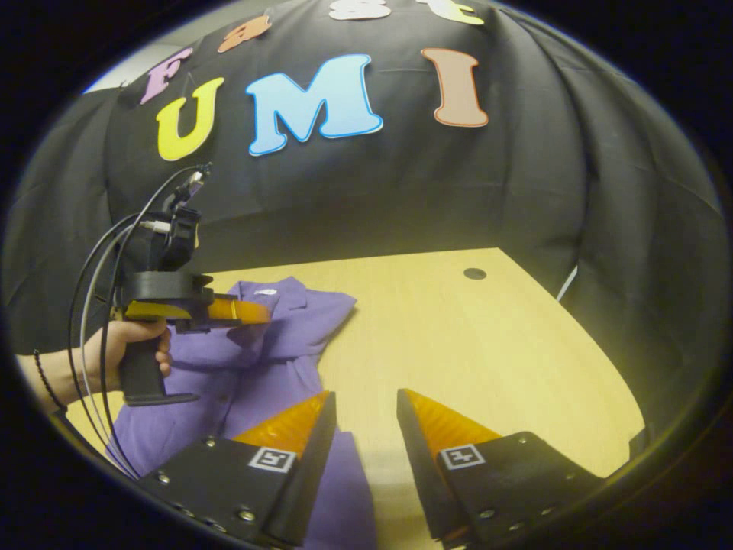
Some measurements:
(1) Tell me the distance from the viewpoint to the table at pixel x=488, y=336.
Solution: About 33.9 cm.
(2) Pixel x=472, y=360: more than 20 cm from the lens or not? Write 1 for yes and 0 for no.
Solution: 1
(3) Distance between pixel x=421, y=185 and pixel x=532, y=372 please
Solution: About 50.6 cm.
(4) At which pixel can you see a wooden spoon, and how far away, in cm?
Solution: No wooden spoon in view.
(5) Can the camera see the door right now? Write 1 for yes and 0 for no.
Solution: 0
